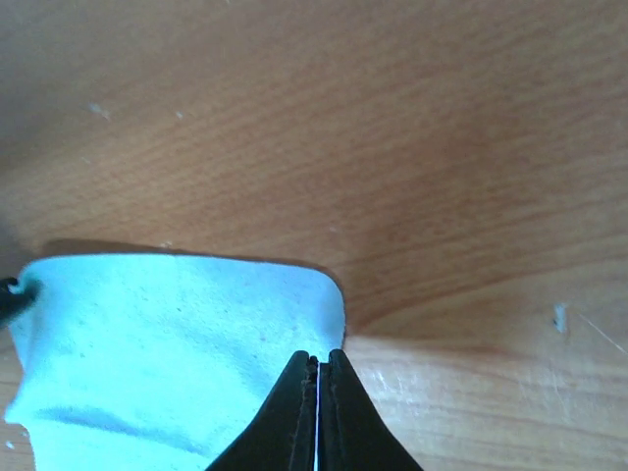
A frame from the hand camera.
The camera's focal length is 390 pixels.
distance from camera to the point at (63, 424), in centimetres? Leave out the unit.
15.6
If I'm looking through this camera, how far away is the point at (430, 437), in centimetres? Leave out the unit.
10.6
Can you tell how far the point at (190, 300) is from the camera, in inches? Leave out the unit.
4.8
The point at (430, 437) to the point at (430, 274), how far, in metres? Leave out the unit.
0.048
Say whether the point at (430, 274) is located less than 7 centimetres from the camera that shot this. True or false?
False
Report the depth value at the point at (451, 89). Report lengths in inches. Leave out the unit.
3.4
